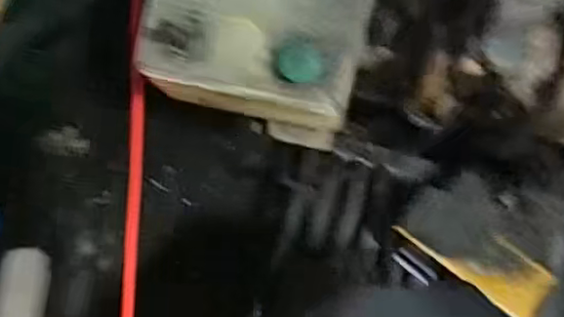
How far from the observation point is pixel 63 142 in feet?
4.753

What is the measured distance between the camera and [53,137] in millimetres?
1451

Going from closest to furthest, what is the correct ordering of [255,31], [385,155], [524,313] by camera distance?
[255,31] < [524,313] < [385,155]

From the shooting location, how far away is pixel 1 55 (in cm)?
138.3

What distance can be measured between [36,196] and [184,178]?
356 millimetres

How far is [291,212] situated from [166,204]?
0.361 m

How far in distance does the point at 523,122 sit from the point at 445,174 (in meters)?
0.149

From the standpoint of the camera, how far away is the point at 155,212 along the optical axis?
1397 mm

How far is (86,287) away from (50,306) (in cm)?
8.5

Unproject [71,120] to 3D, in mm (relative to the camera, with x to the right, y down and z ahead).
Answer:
(-499, -90, 1461)

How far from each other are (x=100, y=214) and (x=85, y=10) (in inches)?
18.63

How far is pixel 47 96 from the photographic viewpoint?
4.737 feet

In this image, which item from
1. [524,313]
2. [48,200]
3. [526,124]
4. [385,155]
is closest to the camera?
[524,313]

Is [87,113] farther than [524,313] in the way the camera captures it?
Yes

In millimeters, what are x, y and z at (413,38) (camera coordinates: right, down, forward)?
(228, -212, 1139)

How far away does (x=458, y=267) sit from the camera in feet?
3.218

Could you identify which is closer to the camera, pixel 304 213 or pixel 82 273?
pixel 304 213

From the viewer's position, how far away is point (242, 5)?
675 millimetres

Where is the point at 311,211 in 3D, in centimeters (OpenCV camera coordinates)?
(5.1, 9.5, 116.3)

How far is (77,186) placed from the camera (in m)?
1.441

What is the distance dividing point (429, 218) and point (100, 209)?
0.744 metres

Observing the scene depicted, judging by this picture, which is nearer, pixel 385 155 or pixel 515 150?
pixel 515 150

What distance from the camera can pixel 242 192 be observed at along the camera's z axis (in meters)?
1.411
